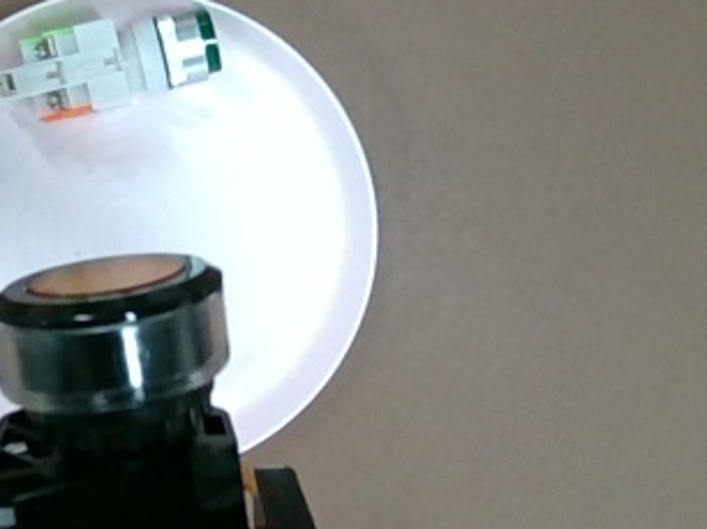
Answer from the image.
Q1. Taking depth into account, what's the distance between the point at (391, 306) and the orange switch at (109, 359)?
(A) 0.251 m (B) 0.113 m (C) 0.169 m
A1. (A) 0.251 m

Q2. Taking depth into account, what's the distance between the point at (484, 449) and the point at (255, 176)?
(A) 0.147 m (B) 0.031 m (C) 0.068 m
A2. (A) 0.147 m

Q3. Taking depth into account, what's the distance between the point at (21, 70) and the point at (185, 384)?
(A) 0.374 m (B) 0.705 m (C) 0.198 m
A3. (C) 0.198 m

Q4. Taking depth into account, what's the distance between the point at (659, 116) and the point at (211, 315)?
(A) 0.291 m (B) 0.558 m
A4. (A) 0.291 m

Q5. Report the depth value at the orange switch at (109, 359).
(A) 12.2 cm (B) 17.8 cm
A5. (A) 12.2 cm

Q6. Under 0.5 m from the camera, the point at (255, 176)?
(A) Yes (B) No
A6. (A) Yes

